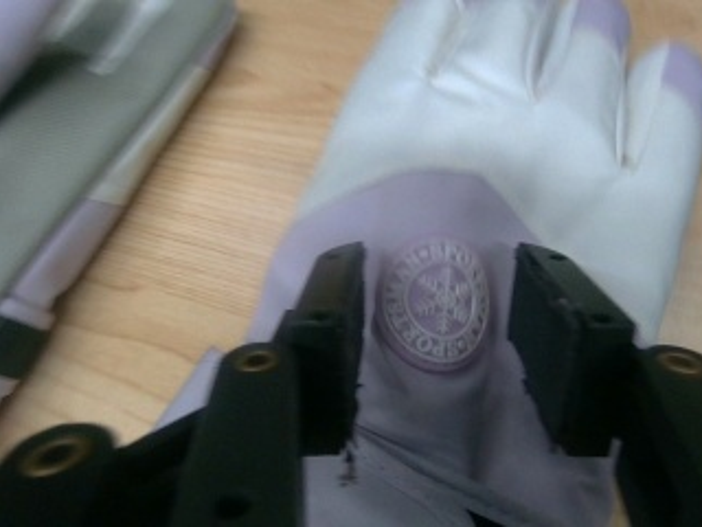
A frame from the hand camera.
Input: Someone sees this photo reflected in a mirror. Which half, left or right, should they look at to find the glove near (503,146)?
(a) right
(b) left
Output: b
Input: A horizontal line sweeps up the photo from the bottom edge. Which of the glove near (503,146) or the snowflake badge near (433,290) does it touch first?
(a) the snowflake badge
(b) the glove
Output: a
